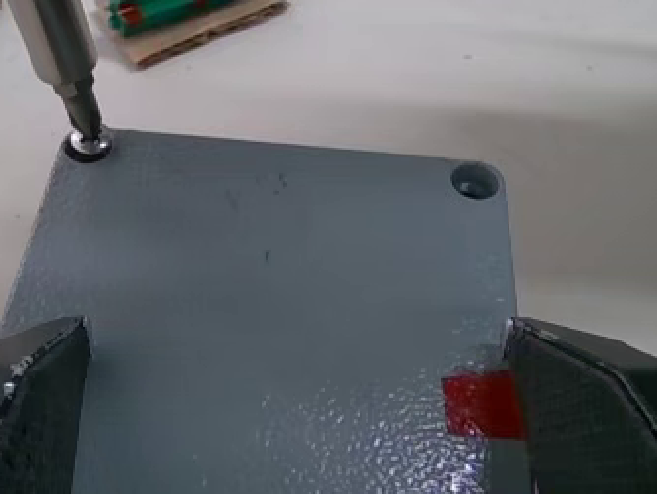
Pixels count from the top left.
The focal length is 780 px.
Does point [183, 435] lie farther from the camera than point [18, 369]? yes
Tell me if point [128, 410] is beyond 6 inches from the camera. no
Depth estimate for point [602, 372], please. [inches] It's 3.0 inches away.
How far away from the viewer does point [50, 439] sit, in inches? About 2.9 inches.
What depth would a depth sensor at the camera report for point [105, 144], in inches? Its depth is about 4.8 inches.
